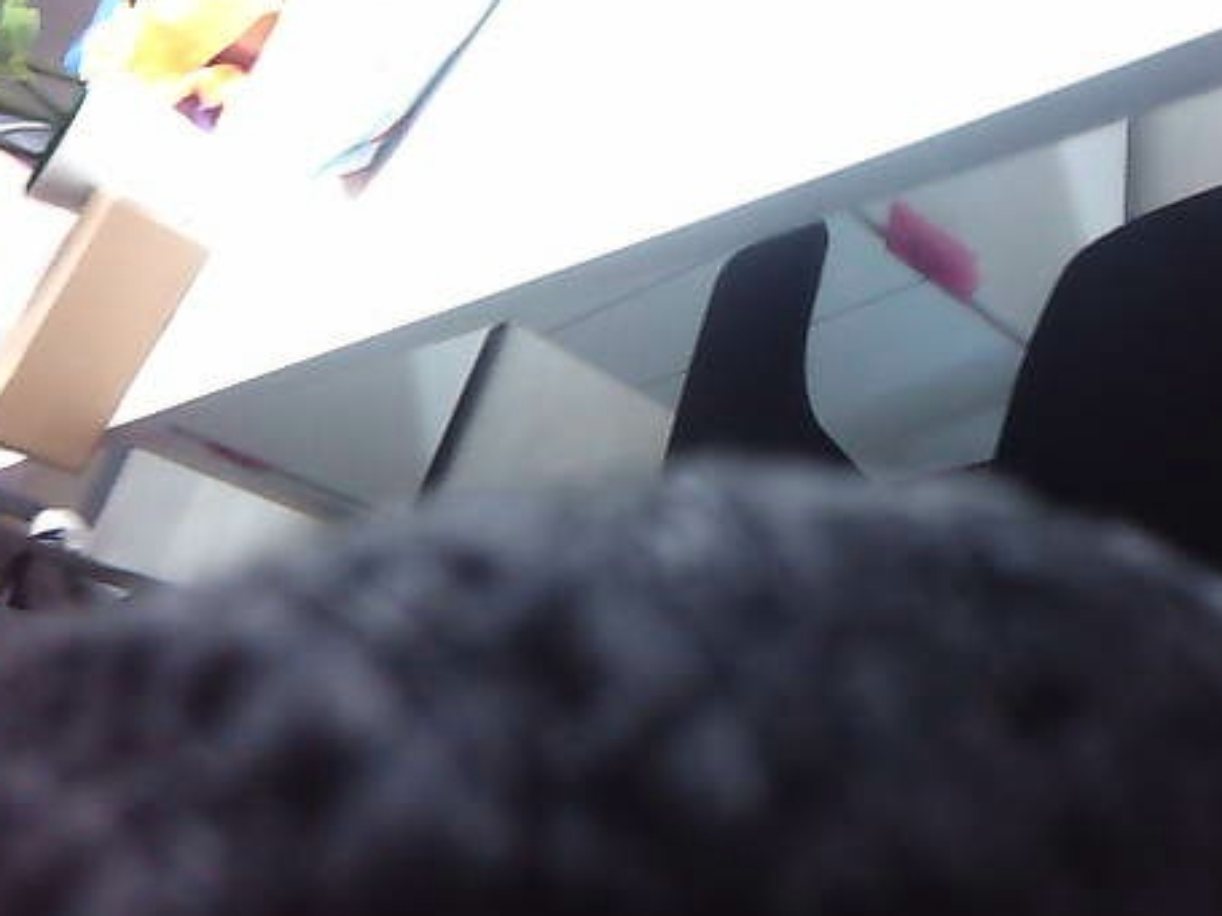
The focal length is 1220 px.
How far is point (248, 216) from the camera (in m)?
1.135
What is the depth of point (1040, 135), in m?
0.400
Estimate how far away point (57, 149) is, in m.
1.368
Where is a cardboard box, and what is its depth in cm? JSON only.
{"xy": [81, 326], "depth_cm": 121.9}
